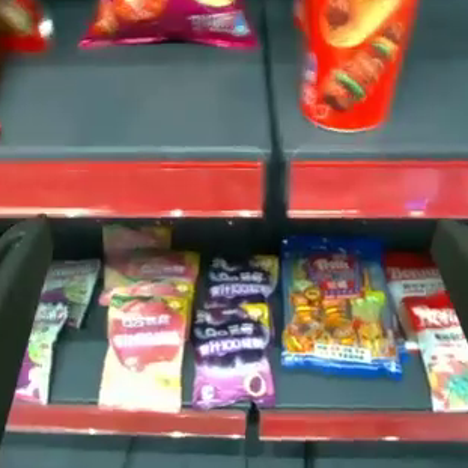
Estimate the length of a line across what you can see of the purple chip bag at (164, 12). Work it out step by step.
Real span ≈ 13.7 cm
Opposite edges: (97, 12), (244, 12)
Span in the image = 244 - 97 = 147 px
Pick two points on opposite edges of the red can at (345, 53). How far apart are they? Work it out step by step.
Real span ≈ 6.5 cm
Opposite edges: (306, 53), (404, 55)
Span in the image = √((404 - 306)² + (55 - 53)²) = 98 px
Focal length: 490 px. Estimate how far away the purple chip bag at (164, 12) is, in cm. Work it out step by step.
Distance = focal length × real span / span in the image = 490 × 13.7 / 147 = 45.7 cm
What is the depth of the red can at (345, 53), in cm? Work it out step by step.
Distance = focal length × real span / span in the image = 490 × 6.5 / 98 = 32.5 cm
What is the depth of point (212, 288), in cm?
75.7
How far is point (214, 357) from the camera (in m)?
0.680
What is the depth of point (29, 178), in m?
0.354
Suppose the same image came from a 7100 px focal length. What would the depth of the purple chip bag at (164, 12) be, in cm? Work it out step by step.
Distance = focal length × real span / span in the image = 7100 × 13.7 / 147 = 661.7 cm
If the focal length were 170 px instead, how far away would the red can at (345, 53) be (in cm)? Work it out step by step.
Distance = focal length × real span / span in the image = 170 × 6.5 / 98 = 11.3 cm
